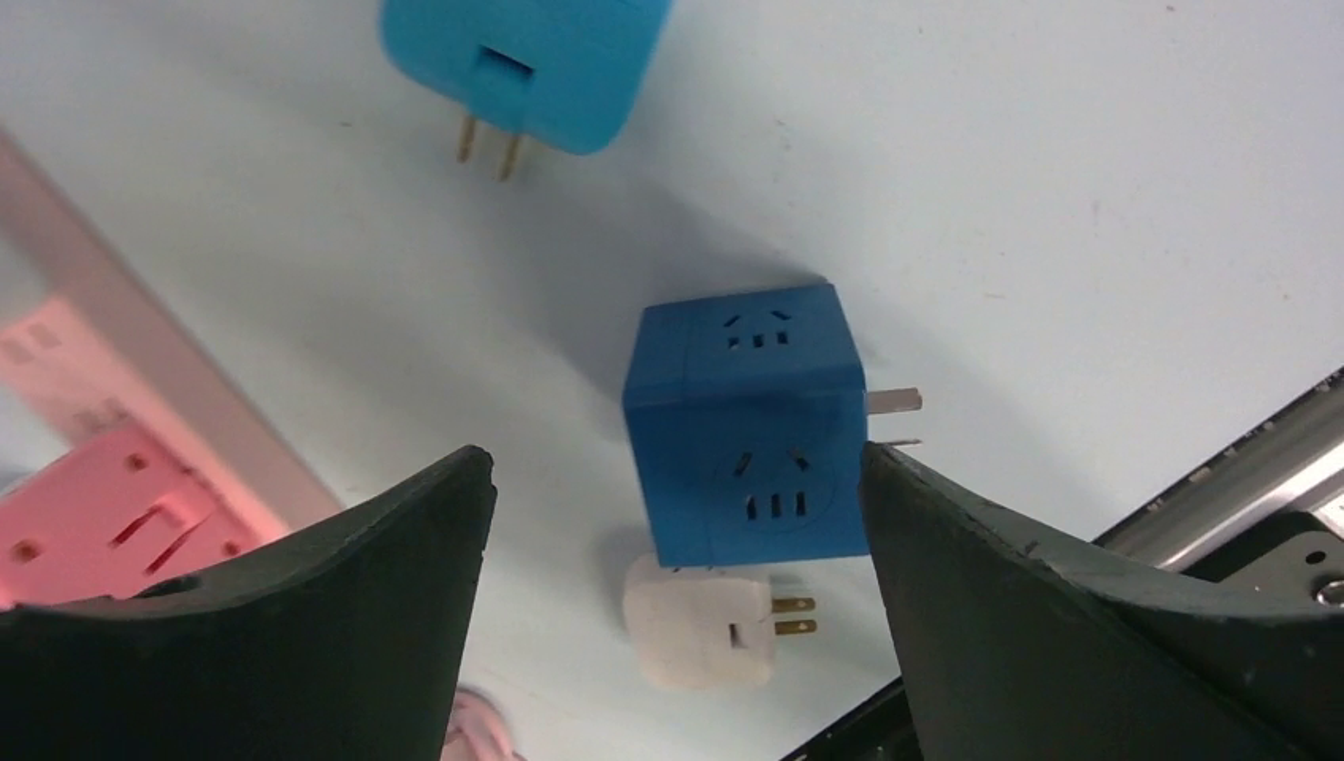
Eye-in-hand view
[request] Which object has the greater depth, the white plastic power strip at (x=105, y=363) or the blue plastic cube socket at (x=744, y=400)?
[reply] The white plastic power strip
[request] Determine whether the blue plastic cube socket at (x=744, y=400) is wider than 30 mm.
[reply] Yes
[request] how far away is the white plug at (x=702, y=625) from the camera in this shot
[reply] 264 mm
